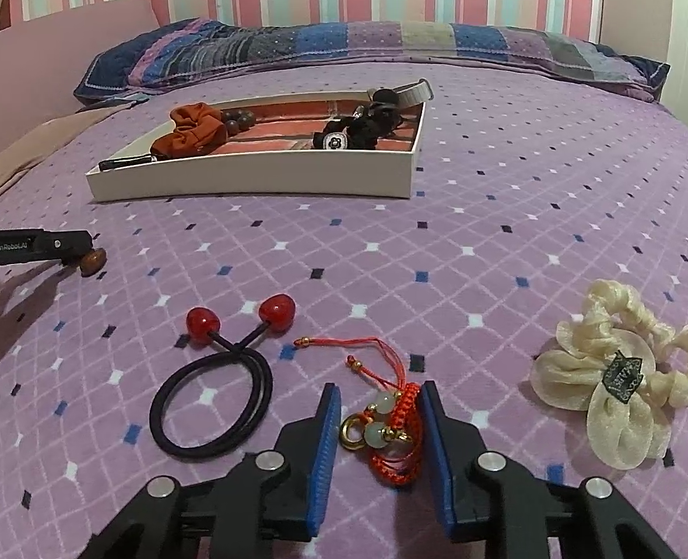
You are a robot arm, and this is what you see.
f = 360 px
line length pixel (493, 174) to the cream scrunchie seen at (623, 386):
225 millimetres
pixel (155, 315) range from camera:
170 millimetres
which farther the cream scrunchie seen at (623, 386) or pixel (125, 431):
pixel (125, 431)
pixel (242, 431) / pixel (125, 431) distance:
55 millimetres
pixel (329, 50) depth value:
937 millimetres
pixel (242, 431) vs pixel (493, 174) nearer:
pixel (242, 431)
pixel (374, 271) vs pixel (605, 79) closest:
pixel (374, 271)
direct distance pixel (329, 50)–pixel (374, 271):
1027 millimetres
